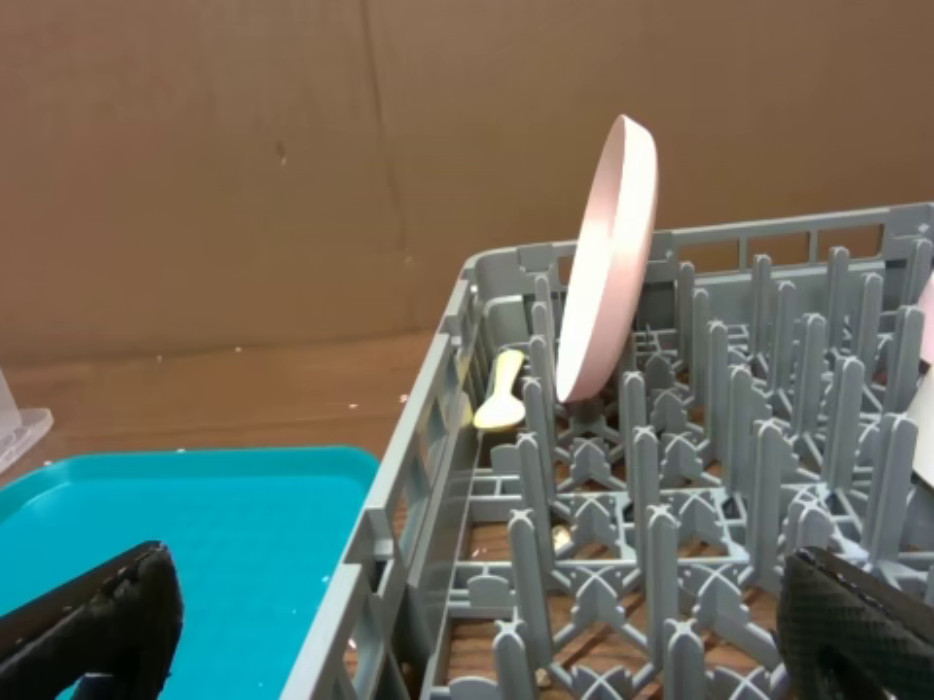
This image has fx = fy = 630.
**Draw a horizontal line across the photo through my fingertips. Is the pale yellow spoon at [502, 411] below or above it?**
Above.

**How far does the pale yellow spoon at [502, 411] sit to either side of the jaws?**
Right by 1.5 cm.

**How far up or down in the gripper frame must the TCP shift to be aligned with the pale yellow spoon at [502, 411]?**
Down by 13.3 cm.

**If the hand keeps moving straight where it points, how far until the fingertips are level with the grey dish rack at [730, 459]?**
21.2 cm.

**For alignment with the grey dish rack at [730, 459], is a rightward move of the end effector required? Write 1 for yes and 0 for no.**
1

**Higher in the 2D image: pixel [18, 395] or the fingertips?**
Pixel [18, 395].

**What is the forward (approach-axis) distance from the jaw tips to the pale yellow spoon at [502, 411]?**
27.7 cm.

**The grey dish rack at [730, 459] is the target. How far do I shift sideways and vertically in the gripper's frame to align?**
Right by 13.5 cm, down by 12.5 cm.

